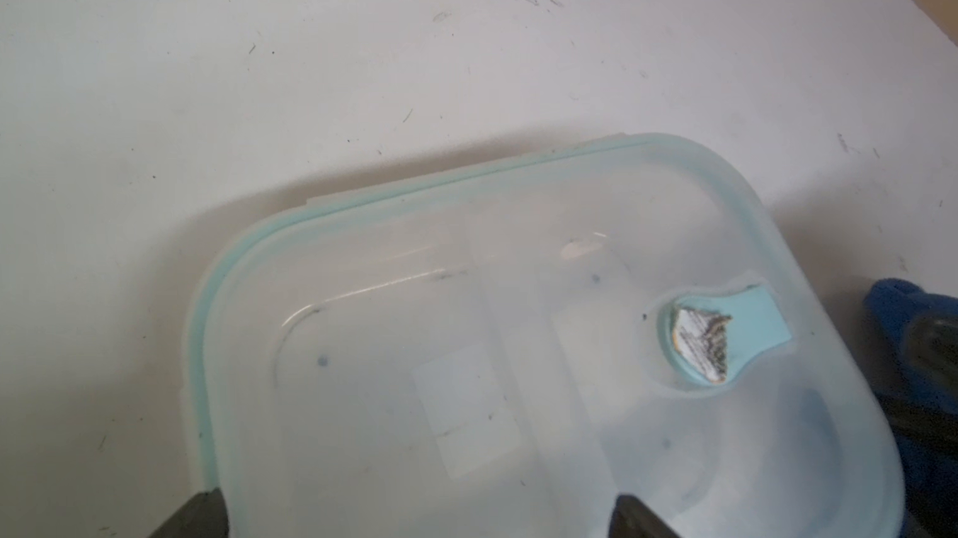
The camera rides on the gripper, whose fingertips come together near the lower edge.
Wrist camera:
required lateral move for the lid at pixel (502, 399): right
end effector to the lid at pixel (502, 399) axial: 3.0 inches
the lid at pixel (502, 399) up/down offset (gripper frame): 1.4 inches down
